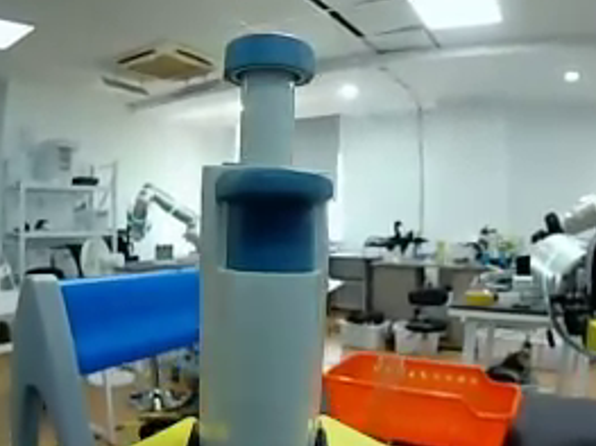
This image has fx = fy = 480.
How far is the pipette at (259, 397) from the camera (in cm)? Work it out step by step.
Physical size ~ 2.0 cm
Opposite edges: (200, 393), (320, 403)
Size in pixels = sqrt((320 - 200)**2 + (403 - 393)**2) = 120 px
Depth = focal length * physical size / size in pixels = 480 * 2.0 / 120 = 8.0 cm
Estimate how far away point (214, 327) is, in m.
0.08
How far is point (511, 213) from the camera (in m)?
4.66
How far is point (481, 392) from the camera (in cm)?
67.3
